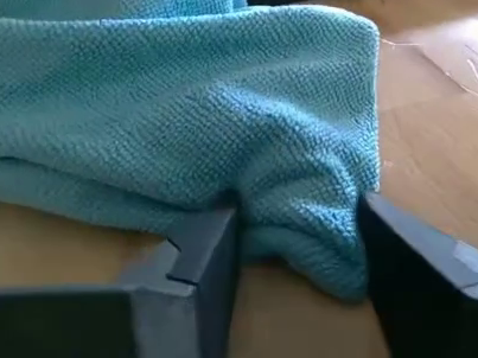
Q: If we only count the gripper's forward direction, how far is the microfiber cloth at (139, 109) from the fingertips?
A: 1.0 centimetres
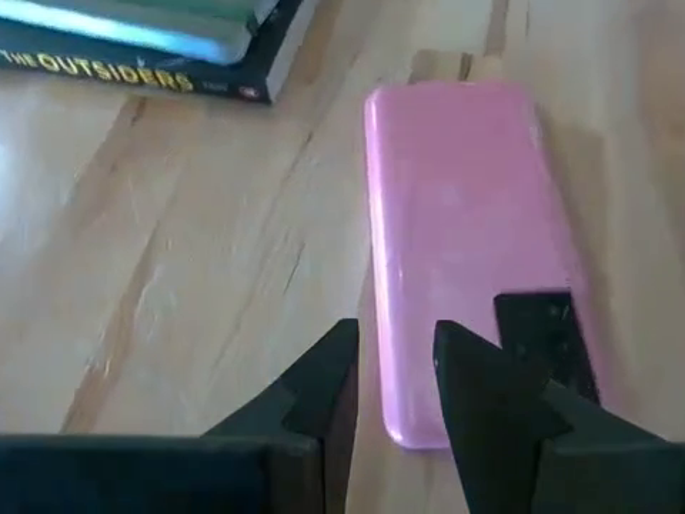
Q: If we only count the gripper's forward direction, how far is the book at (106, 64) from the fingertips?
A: 14.1 centimetres
